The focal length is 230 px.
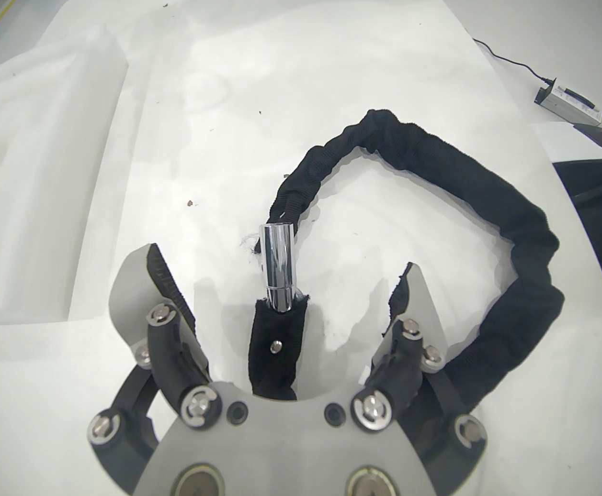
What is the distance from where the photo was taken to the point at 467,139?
18.5cm

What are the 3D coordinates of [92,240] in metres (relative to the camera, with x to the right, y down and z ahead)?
(-0.167, -0.006, 0.169)

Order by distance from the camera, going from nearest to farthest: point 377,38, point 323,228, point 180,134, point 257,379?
point 257,379
point 323,228
point 180,134
point 377,38

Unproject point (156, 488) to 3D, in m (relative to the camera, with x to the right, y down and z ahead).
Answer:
(-0.031, 0.052, 0.042)

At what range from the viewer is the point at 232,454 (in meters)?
0.048

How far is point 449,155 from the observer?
0.152m

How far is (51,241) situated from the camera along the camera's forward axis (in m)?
0.146

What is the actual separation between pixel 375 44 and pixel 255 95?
5.37 inches

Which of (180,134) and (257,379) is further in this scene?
(180,134)

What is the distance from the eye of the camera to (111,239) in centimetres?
16.8

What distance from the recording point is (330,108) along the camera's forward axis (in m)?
0.203

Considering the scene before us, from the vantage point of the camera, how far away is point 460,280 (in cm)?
14.7

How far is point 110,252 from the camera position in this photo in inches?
6.45

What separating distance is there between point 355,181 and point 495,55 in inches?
63.38

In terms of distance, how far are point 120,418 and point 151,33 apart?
1.347 feet

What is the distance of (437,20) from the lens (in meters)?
0.242

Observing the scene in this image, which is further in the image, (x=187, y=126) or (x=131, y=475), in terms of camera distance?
(x=187, y=126)

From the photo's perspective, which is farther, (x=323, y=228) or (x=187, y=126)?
(x=187, y=126)

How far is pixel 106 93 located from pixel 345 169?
0.252m

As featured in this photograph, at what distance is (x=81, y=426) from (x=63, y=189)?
0.171 m

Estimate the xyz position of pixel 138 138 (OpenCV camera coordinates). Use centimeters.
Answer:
(-15.4, -10.4, 20.4)

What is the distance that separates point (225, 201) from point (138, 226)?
0.072 meters

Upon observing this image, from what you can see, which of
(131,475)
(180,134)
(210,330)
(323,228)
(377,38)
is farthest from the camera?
(377,38)
